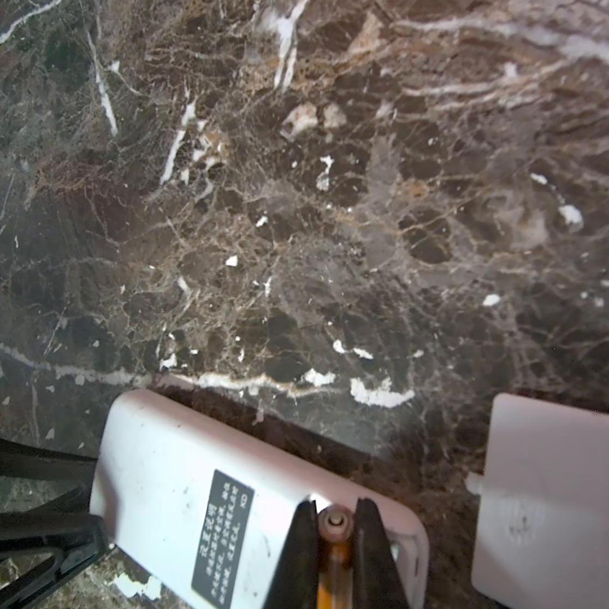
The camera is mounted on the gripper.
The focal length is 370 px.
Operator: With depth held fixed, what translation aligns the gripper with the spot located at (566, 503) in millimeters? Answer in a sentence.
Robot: Centering the claw on the spot located at (566, 503) means moving it 57 millimeters right and 9 millimeters up.
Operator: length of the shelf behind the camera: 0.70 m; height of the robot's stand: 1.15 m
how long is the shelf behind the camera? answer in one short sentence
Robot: the shelf behind the camera is 0.70 m long.
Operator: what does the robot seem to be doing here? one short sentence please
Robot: it seems to be reaching for or handling a white object on a marbled surface, though the exact task isn't clear.
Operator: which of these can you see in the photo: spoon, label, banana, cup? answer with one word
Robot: label
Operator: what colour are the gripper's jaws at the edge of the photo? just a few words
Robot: black or very dark
